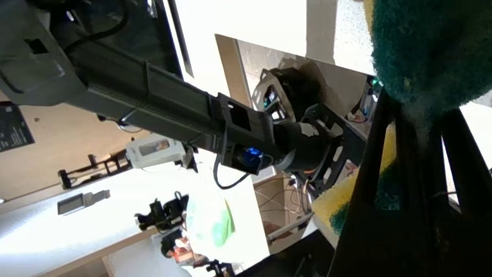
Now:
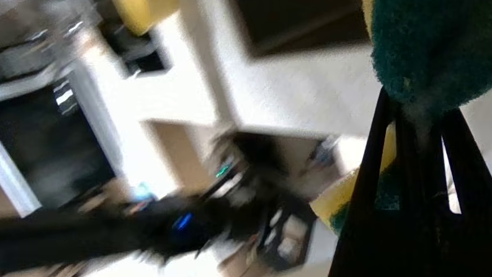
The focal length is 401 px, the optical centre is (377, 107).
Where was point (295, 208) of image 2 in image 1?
[356, 151]
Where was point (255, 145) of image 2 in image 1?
[302, 86]
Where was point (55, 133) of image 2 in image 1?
[132, 33]
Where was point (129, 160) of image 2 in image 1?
[191, 73]
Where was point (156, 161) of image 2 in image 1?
[217, 79]
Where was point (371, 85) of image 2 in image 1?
hidden
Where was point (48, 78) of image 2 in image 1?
out of view
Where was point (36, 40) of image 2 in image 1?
out of view
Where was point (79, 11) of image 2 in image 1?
out of view
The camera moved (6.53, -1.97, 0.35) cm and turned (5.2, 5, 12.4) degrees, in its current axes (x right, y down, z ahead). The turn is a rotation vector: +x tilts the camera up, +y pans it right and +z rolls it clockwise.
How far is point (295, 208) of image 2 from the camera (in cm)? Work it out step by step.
Same point in image 1: (356, 151)
Lens distortion: small
Without the rotation = (356, 151) rotated by (-5.2, -5, -12.4) degrees = (335, 196)
Shift in x = 335 - 295 = 40 px
Pixels from centre = 335 - 377 = -42 px
Depth = (focal length * move right - pixels from centre * move ahead) / shift = (401 * 6.53 - (-42) * 0.35) / 40 = (2618.53 - (-14.7)) / 40 = 2633.23 / 40 = 65.8 cm
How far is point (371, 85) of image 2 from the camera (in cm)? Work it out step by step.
Same point in image 1: hidden, so can't triangulate
Depth ≈ 38.5 cm
